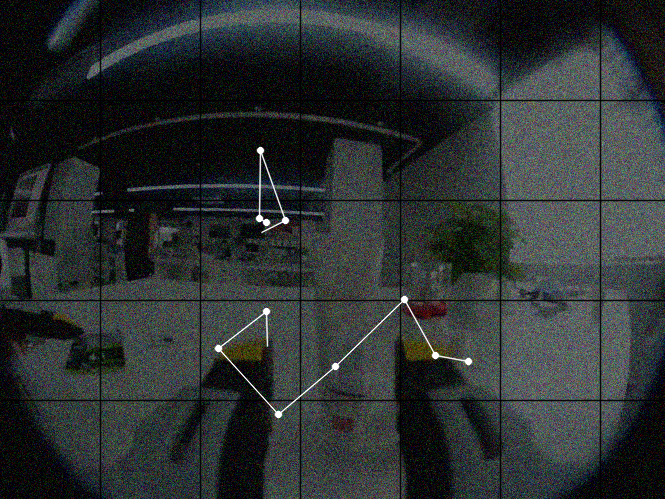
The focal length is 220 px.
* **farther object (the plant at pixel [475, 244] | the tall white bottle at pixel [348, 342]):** The plant
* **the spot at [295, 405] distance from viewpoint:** 0.6 feet
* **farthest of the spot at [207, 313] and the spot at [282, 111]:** The spot at [282, 111]
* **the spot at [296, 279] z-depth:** 10.2 feet
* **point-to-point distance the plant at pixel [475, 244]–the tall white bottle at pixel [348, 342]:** 1.6 feet
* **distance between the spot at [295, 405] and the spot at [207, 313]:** 1.5 feet
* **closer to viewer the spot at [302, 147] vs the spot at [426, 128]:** The spot at [426, 128]
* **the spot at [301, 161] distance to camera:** 11.9 feet
